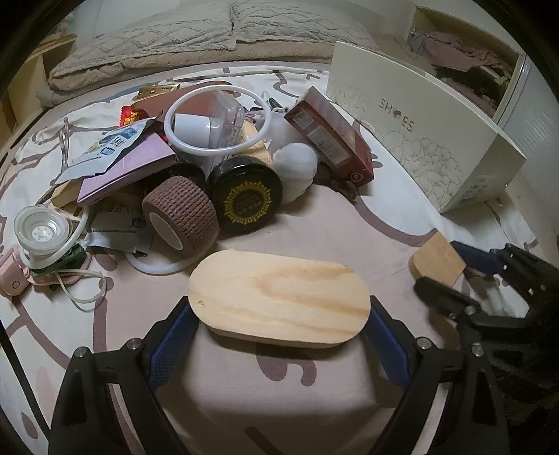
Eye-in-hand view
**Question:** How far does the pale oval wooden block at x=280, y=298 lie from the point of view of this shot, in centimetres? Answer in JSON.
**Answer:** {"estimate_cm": 9.6}

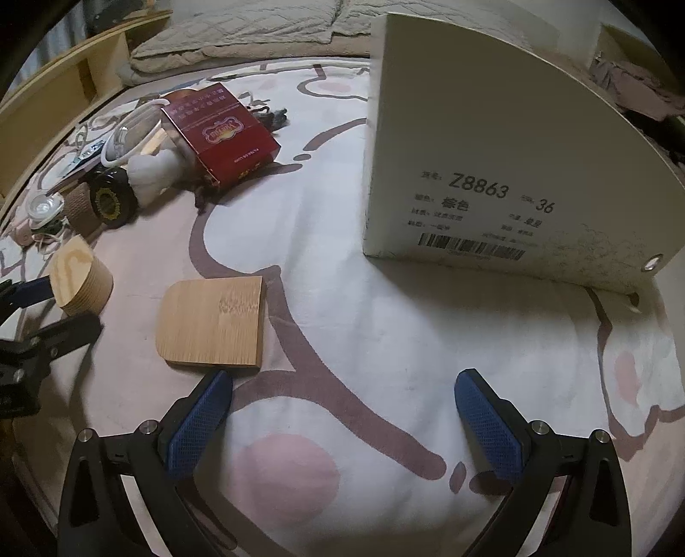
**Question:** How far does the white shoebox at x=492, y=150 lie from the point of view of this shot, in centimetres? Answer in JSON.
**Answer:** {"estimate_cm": 7.4}

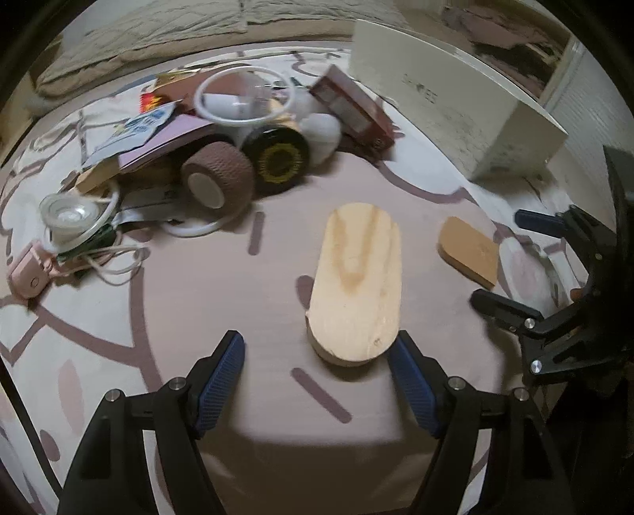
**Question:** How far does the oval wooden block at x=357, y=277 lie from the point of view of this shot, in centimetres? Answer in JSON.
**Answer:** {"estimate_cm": 11.4}

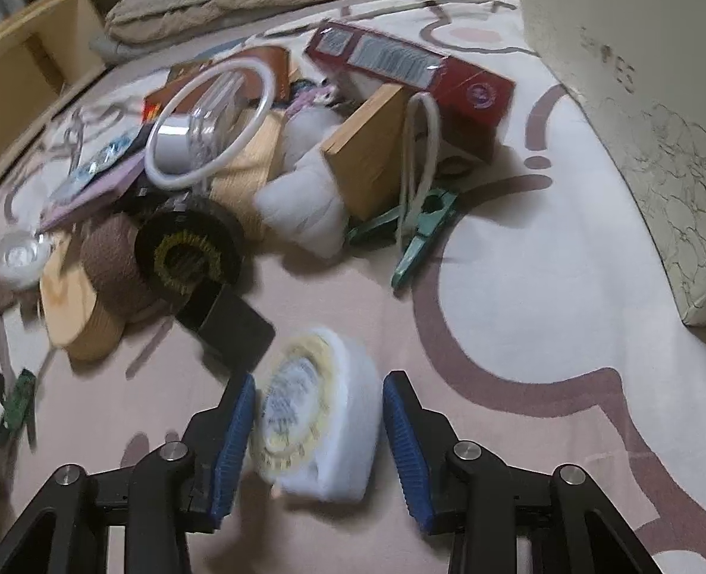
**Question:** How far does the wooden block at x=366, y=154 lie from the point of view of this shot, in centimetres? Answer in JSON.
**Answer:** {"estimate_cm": 12.6}

